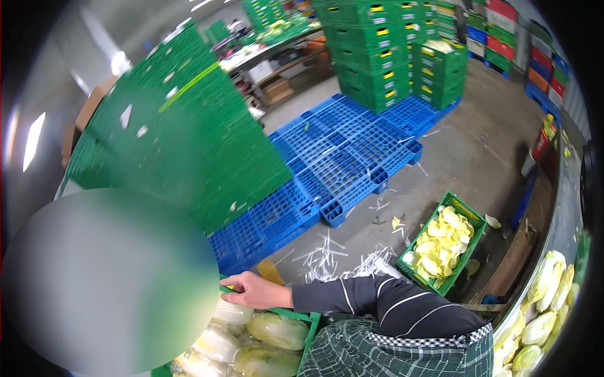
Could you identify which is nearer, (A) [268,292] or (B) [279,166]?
(A) [268,292]

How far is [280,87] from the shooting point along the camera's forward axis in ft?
7.440

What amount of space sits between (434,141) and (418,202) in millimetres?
569

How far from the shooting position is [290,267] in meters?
1.305

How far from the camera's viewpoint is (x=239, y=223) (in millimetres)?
1466

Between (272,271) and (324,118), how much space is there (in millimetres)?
1424

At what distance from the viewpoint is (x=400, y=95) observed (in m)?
1.530

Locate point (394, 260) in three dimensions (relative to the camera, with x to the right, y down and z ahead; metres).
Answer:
(0.633, 0.487, 1.135)

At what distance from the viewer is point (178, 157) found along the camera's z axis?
3.041 feet

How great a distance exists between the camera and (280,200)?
1.489 m

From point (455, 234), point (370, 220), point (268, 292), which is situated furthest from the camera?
point (370, 220)

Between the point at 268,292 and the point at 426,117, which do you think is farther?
the point at 426,117

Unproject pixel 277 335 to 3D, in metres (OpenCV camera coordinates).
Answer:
(-0.056, 0.344, 0.356)

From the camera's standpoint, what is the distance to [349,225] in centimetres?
135.2

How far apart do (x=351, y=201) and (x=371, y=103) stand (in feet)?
2.964

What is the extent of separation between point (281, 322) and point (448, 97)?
217.0 cm

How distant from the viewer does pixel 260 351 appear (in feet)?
1.116

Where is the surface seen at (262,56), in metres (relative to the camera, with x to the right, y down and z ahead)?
(-0.478, -1.625, 1.936)

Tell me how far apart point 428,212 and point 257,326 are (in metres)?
1.329

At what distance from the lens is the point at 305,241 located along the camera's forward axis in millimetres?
1388

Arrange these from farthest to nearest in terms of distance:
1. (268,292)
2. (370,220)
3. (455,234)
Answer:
(370,220) → (455,234) → (268,292)

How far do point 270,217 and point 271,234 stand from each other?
0.418 feet
